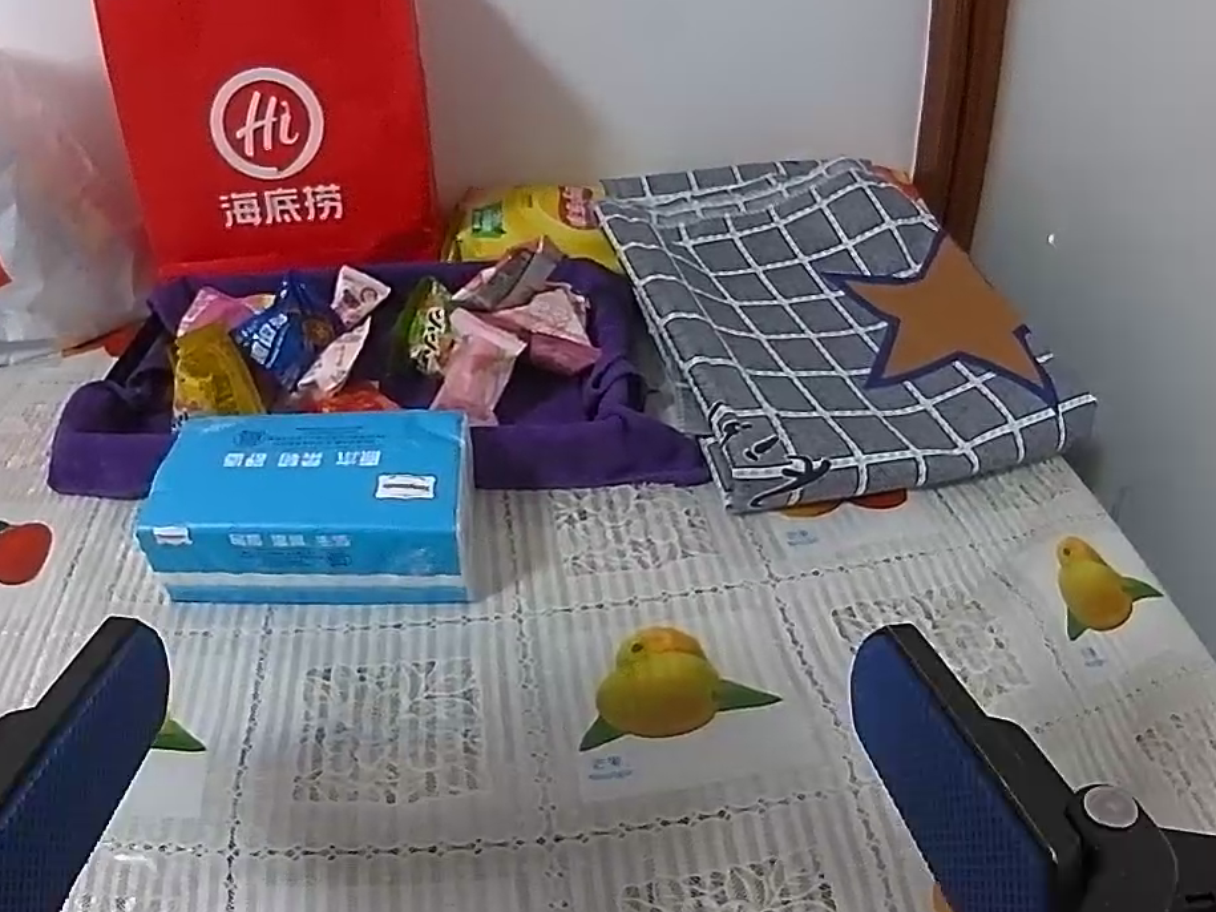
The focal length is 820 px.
To land on the red paper bag at pixel 269,91, should the grey checked cloth at pixel 727,253 move up or down on screen? up
The blue tissue pack is fixed. To meet it, should the yellow chip bag at pixel 512,217 go farther from the camera or closer to the camera? Reply with one of those two words. closer
With the red paper bag at pixel 269,91 as the destination, does the blue tissue pack travel closer to the camera or farther from the camera? farther
Is the blue tissue pack narrow enough to fit between the fingers when they open to 15 cm? (Y/N) Y
To get to the yellow chip bag at pixel 512,217, what vertical direction in the photo does the blue tissue pack need to move in? up
